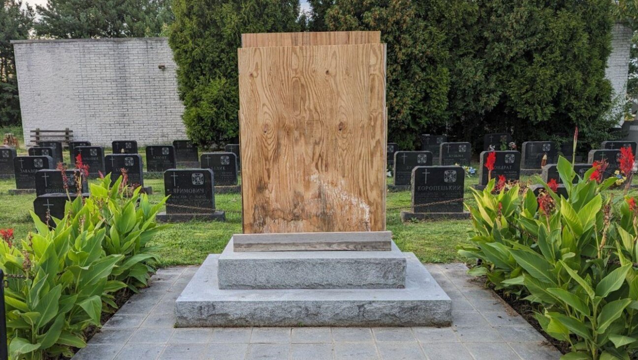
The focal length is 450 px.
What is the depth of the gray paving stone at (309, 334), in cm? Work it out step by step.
Opposite edges: (290, 335), (333, 335)
Real size: about 29.3 cm
Apparent size = 333 - 290 = 43 px
Distance = focal length * real size / apparent size = 450 * 29.3 / 43 = 306.6 cm
